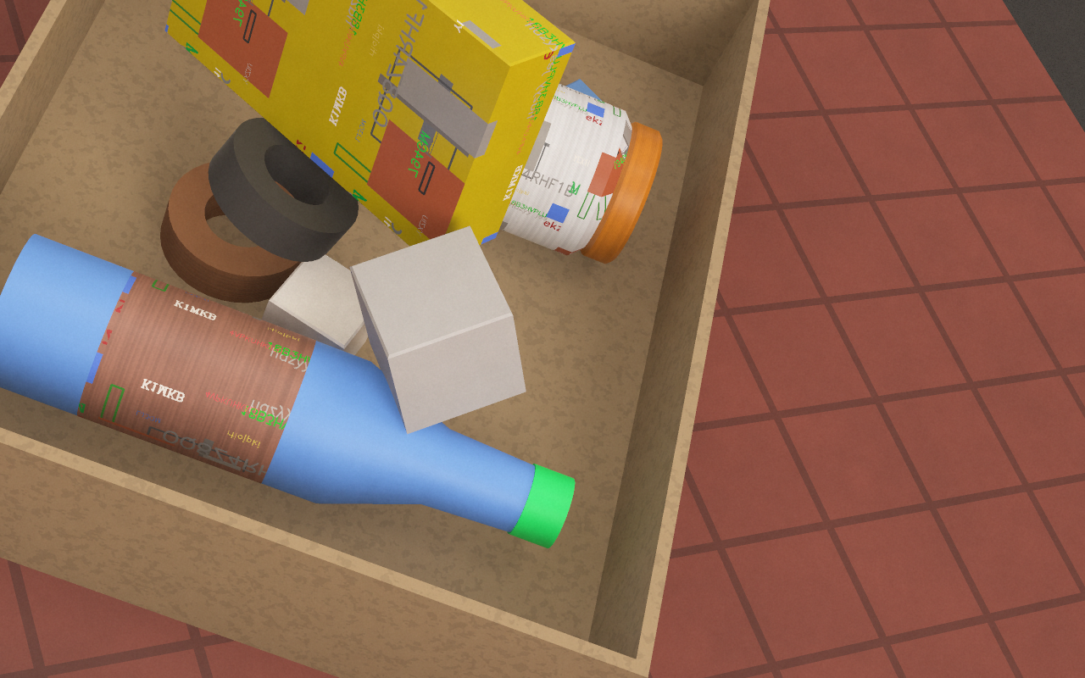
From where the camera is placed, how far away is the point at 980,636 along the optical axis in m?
0.844

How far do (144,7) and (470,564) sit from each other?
315mm

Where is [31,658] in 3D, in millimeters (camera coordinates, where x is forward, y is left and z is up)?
(688, 185, -116)

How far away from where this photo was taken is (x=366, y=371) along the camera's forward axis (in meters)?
0.737

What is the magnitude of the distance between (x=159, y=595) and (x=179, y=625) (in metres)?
0.017

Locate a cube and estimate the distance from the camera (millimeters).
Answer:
(439, 329), 702 millimeters

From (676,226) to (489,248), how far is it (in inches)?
3.93

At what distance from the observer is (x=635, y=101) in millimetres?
965

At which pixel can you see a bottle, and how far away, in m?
[247,396], 0.716 m

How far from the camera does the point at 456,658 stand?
27.48 inches

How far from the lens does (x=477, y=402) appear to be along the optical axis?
0.735m

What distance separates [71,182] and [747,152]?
0.348m

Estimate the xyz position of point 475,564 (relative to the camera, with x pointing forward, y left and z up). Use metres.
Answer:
(0.772, 0.027, -0.091)

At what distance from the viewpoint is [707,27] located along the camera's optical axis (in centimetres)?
96.0

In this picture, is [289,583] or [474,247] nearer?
[289,583]

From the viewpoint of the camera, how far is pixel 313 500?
0.741m

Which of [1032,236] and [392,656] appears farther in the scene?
[1032,236]

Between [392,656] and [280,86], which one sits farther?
[280,86]

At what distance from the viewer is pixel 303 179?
79.9 centimetres
